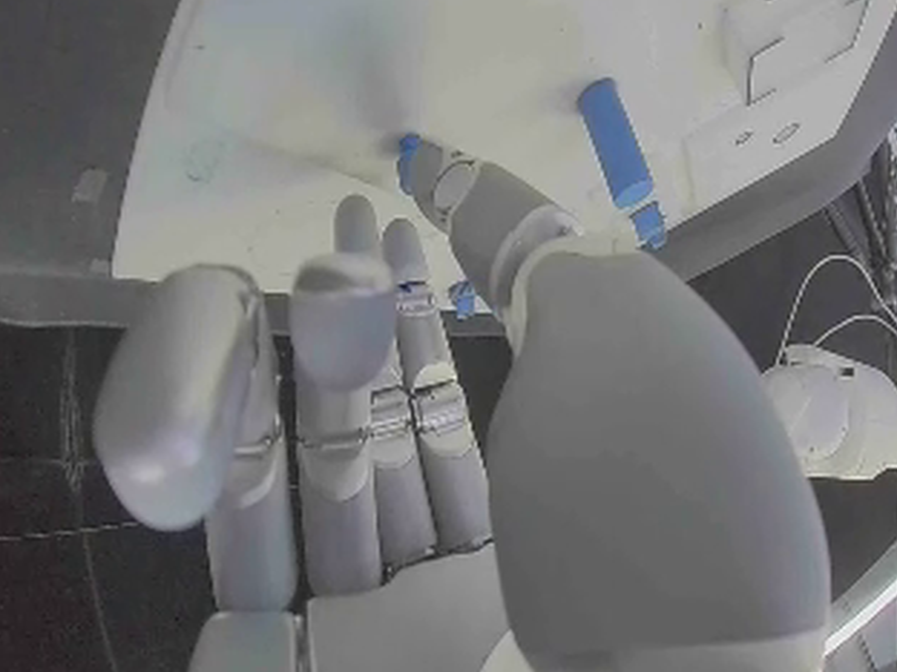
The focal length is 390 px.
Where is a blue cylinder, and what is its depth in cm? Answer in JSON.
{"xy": [608, 127], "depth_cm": 13.4}
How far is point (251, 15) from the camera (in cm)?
7.8
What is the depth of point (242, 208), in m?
0.145
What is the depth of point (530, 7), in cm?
11.0
